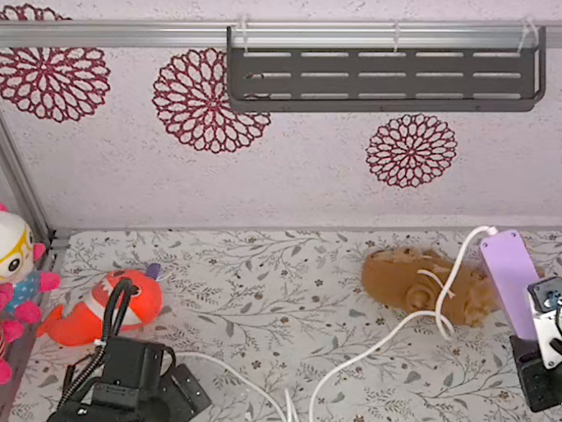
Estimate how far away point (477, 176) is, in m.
1.189
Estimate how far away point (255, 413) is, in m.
0.981
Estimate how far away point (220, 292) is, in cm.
114.8
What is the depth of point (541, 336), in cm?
64.6
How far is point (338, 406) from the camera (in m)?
0.996
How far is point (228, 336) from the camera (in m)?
1.077
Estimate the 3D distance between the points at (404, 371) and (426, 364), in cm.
4.0
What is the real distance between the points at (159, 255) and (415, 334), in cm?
51.8
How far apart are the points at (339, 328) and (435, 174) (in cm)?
37.0
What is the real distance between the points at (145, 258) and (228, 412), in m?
0.391
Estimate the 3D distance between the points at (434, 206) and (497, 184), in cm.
12.9
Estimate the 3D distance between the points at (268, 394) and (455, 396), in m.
0.309
